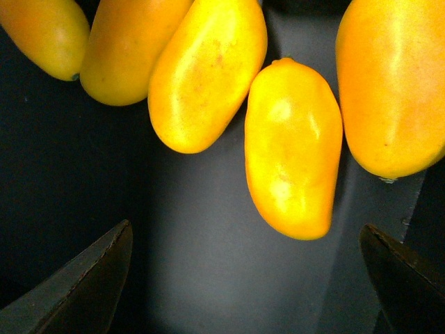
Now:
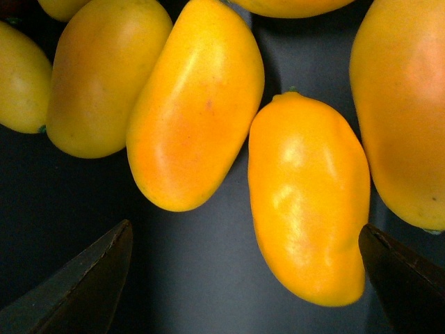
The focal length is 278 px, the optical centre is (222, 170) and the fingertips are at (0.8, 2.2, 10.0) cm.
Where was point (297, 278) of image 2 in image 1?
[276, 215]
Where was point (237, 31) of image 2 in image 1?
[248, 2]
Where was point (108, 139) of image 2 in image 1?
[133, 87]
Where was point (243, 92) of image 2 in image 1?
[248, 53]
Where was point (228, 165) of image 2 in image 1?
[230, 116]
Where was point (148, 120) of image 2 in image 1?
[168, 68]
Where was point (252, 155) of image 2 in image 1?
[250, 108]
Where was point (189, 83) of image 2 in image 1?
[205, 40]
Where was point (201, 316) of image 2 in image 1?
[193, 257]
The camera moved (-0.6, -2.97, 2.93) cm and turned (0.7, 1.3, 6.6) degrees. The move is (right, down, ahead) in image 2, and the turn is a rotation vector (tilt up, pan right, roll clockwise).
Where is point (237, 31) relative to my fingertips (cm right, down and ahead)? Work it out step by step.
Match in image 1: (248, 2)
Lens distortion: small
Corrected for the turn = (248, 2) rotated by (-0.7, -1.3, -6.6) degrees = (222, 5)
Disparity in y = 5 - 31 = -26 px
Pixels from centre = 5 - 170 = -165 px
Depth = (focal length · move down - pixels from centre · move ahead) / disparity = (278 · (-2.97) - (-165) · 2.93) / (-26) = (-825.66 - (-483.45)) / (-26) = -342.21 / (-26) = 13.2 cm
Right of the camera = (x - centre x) · depth / focal length = (237 - 222) · 13.2 / 278 = 0.7 cm
Down from the camera = (y - centre y) · depth / focal length = (31 - 170) · 13.2 / 278 = -6.6 cm
Offset = (right, down, depth) - fingertips = (0.7, -6.6, 13.2) - (0.8, 2.2, 10.0) = (-0.1, -8.8, 3.2) cm
Between the fingers? no
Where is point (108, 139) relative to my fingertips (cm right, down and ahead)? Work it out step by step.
Match in image 1: (133, 87)
Lens distortion: small
Corrected for the turn = (133, 87) rotated by (-0.7, -1.3, -6.6) degrees = (117, 101)
Disparity in y = 101 - 139 = -38 px
Pixels from centre = 101 - 170 = -69 px
Depth = (focal length · move down - pixels from centre · move ahead) / disparity = (278 · (-2.97) - (-69) · 2.93) / (-38) = (-825.66 - (-202.17)) / (-38) = -623.49 / (-38) = 16.4 cm
Right of the camera = (x - centre x) · depth / focal length = (108 - 222) · 16.4 / 278 = -6.7 cm
Down from the camera = (y - centre y) · depth / focal length = (139 - 170) · 16.4 / 278 = -1.8 cm
Offset = (right, down, depth) - fingertips = (-6.7, -1.8, 16.4) - (0.8, 2.2, 10.0) = (-7.5, -4.0, 6.4) cm
Between the fingers? no
